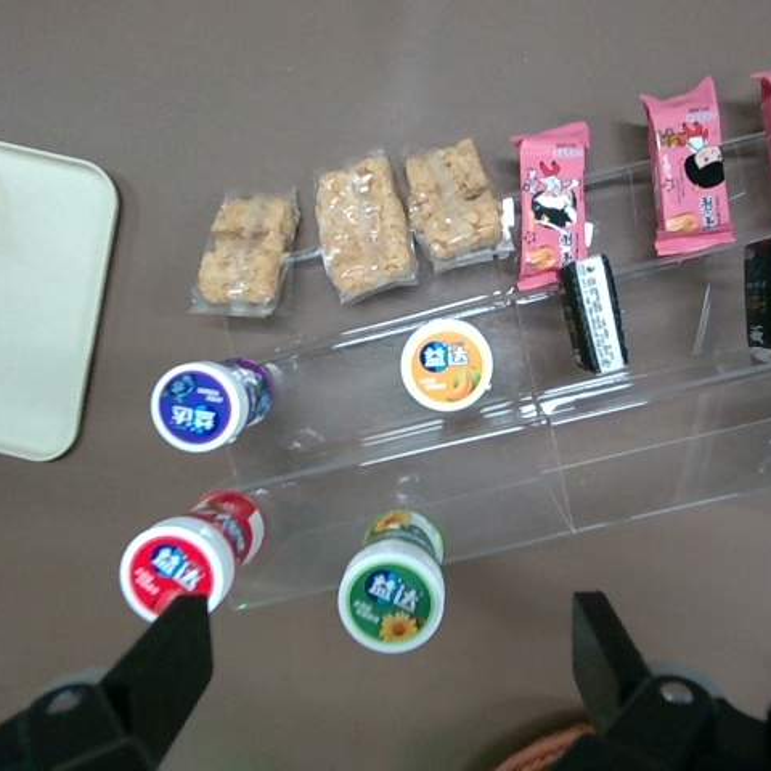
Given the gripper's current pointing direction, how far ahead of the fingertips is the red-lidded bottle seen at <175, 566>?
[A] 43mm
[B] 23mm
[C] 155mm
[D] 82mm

[C] 155mm

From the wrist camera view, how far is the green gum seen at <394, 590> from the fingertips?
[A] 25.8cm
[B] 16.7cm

[B] 16.7cm

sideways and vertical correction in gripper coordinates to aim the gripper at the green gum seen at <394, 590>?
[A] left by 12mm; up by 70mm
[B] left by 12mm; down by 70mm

[B] left by 12mm; down by 70mm

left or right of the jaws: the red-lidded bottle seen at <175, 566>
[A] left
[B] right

[A] left

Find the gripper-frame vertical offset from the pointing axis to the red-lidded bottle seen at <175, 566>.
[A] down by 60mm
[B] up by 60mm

[A] down by 60mm

